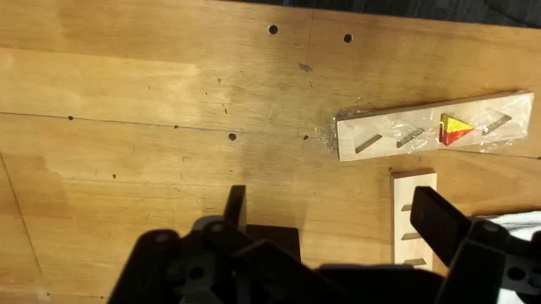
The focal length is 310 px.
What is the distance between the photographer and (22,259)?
468mm

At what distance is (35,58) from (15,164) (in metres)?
0.15

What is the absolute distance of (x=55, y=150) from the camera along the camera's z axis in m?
0.39

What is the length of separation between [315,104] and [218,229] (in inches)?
10.83

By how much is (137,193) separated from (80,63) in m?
0.17

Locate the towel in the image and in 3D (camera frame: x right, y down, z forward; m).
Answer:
[524, 220], at (0.334, 0.088, 0.411)

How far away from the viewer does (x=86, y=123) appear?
377 mm

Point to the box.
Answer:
(281, 239)

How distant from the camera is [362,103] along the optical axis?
358 mm

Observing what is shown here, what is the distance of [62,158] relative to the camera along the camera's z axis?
0.40 meters

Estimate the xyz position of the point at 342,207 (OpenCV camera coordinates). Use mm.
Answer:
(96, 73, 420)

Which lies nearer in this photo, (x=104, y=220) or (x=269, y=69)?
(x=269, y=69)

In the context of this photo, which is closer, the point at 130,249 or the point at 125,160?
the point at 125,160

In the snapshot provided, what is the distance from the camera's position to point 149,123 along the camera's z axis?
0.38 meters

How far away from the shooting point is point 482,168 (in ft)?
1.28

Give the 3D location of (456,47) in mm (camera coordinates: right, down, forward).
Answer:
(197, -113, 331)

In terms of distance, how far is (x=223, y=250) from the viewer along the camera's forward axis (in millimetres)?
96

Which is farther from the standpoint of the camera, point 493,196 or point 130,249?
point 130,249

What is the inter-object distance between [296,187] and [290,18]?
0.669ft
